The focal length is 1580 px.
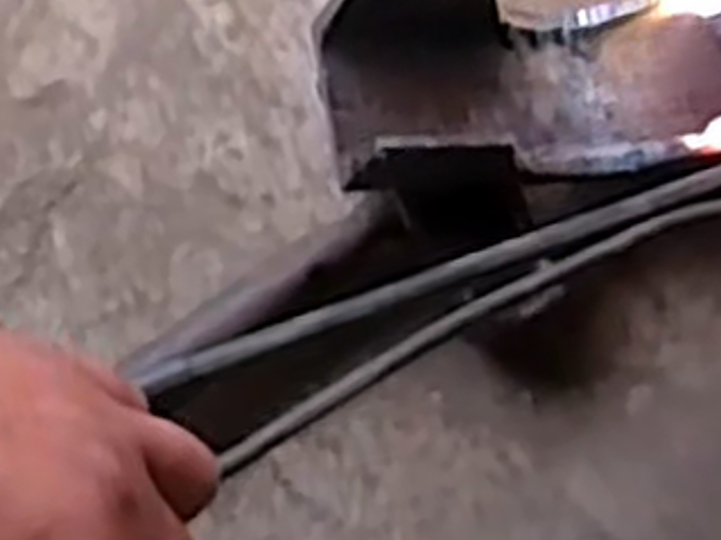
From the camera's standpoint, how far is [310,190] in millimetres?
596

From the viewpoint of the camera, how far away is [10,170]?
58.5 centimetres

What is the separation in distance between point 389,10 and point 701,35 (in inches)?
5.40

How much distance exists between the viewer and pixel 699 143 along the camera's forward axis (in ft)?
1.836

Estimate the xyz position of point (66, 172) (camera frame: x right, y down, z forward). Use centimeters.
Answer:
(-11.1, -3.7, 58.8)

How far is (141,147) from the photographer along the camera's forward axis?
1.950 ft

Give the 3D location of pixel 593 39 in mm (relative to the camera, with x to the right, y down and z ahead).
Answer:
(84, -84, 586)

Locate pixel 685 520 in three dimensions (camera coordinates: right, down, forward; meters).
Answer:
(0.116, 0.090, 0.596)

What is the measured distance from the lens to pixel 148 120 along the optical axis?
23.45 inches

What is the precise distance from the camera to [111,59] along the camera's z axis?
598mm

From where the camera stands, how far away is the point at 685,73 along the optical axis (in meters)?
0.598

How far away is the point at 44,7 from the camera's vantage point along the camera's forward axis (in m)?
0.596

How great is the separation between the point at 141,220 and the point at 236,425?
85mm

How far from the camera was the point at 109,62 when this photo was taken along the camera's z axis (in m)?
0.597
